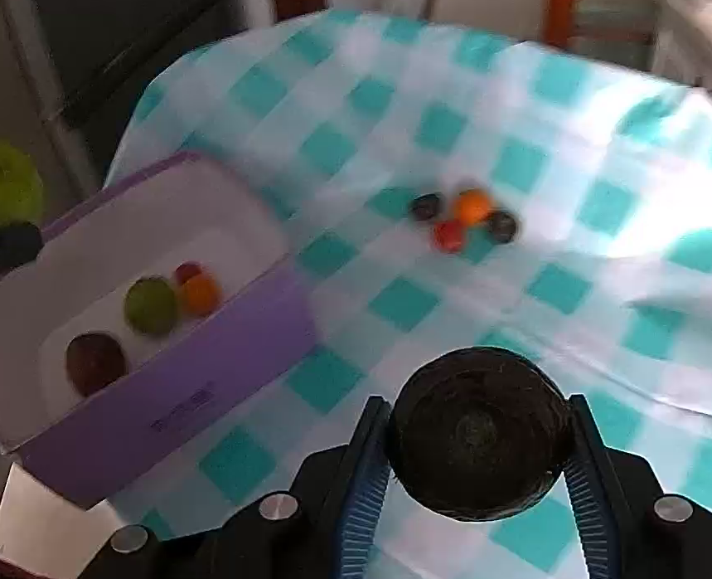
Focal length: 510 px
Estimate the distance between the camera and the point at (347, 108). -> 24.3 inches
I need the actual distance from the point at (347, 108) to the point at (84, 2), not the on-screen one. -> 20.9 inches
Estimate depth: the point at (706, 32). -> 28.3 inches
Which object lies further away from the lens, the point at (61, 389) or the point at (84, 2)? -> The point at (84, 2)
Roughly how far is the point at (706, 32) from the point at (596, 156) in the actual scene? -> 22.7 inches
Is the point at (332, 505) farther from the camera than the point at (128, 272)? -> No
distance the point at (332, 505) and the point at (61, 389) -> 20.6 inches
